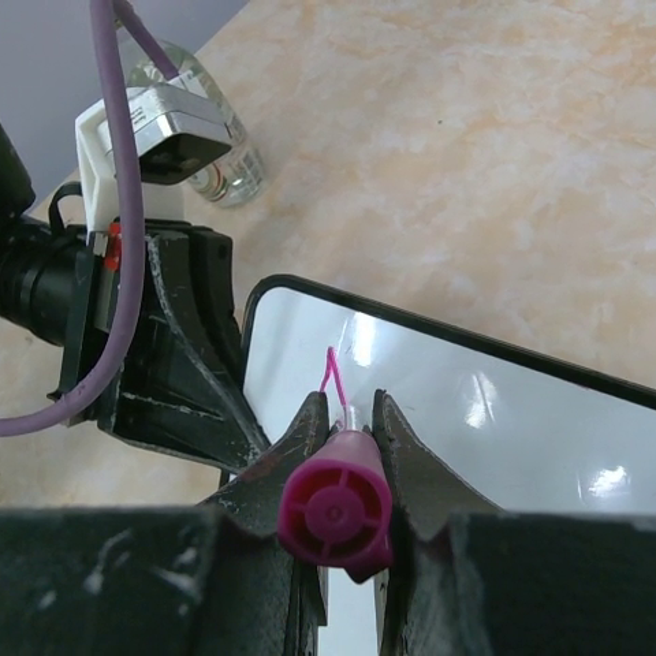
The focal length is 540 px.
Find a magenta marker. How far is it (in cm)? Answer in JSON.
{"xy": [335, 506], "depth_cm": 7.1}
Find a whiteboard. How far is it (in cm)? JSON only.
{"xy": [544, 443], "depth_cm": 18.4}
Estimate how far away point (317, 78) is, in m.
0.52
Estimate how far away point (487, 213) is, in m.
0.39
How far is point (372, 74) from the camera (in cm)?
49.8
